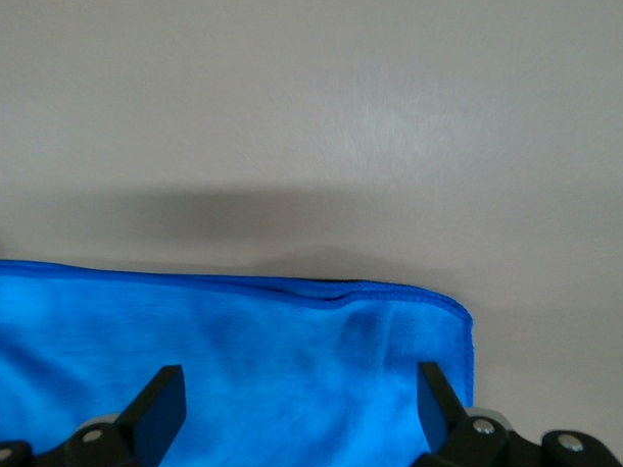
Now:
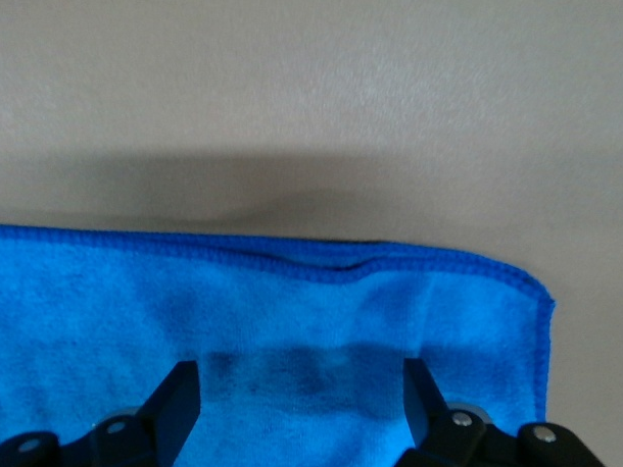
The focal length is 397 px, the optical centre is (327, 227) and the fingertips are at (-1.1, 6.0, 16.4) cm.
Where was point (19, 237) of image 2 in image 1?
[111, 278]
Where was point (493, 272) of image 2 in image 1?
[434, 301]
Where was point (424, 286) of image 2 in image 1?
[387, 310]
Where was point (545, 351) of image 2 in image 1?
[470, 354]
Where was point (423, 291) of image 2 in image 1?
[386, 313]
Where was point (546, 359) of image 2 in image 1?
[471, 360]
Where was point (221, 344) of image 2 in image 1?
[249, 351]
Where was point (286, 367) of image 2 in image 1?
[293, 368]
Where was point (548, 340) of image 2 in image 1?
[472, 346]
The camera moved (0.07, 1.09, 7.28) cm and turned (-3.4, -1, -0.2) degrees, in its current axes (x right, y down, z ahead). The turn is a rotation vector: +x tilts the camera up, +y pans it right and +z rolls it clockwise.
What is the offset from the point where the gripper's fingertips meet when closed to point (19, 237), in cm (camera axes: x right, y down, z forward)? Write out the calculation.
Same point in image 1: (111, 278)
Lens distortion: small
Corrected for the turn = (111, 278) rotated by (3.4, 1, 0.2) degrees = (121, 253)
Shift in x = 121 − 19 = 102 px
Pixels from centre = 121 − 327 = -206 px
Depth = (focal length × move right − pixels from centre × move ahead) / shift = (397 × 0.07 − (-206) × 7.28) / 102 = (27.79 − (-1499.68)) / 102 = 1527.47 / 102 = 15.0 cm
Right of the camera ≈ -11.8 cm
Down from the camera ≈ 0.3 cm
Offset = (right, down, depth) − fingertips = (-11.8, 0.3, 15.0) − (-1.1, 6.0, 16.4) = (-10.7, -5.7, -1.4) cm
Between the fingers? no
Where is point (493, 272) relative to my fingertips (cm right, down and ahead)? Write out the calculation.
Same point in image 1: (434, 301)
Lens distortion: small
Corrected for the turn = (434, 301) rotated by (3.4, 1, 0.2) degrees = (440, 278)
Shift in x = 440 − 493 = -53 px
Pixels from centre = 440 − 327 = 113 px
Depth = (focal length × move right − pixels from centre × move ahead) / shift = (397 × 0.07 − 113 × 7.28) / (-53) = (27.79 − 822.64) / (-53) = -794.85 / (-53) = 15.0 cm
Right of the camera = (x − centre x) × depth / focal length = (493 − 327) × 15.0 / 397 = 6.3 cm
Down from the camera = (y − centre y) × depth / focal length = (272 − 227) × 15.0 / 397 = 1.7 cm
Offset = (right, down, depth) − fingertips = (6.3, 1.7, 15.0) − (-1.1, 6.0, 16.4) = (7.4, -4.3, -1.4) cm
Between the fingers? no
